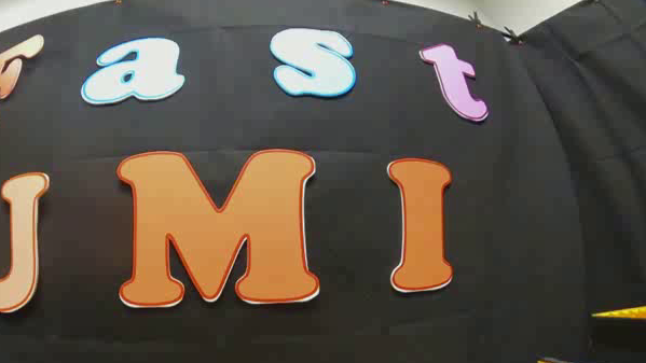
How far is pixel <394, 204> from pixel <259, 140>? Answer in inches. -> Close to 9.3 in.
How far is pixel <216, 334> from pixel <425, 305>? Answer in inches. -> Close to 13.7 in.
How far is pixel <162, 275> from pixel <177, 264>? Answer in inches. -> Close to 1.1 in.
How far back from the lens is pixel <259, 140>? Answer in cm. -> That's 49.7 cm.
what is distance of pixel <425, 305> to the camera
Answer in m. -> I'd say 0.534 m.
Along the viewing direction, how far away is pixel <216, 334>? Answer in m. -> It's 0.410 m away.
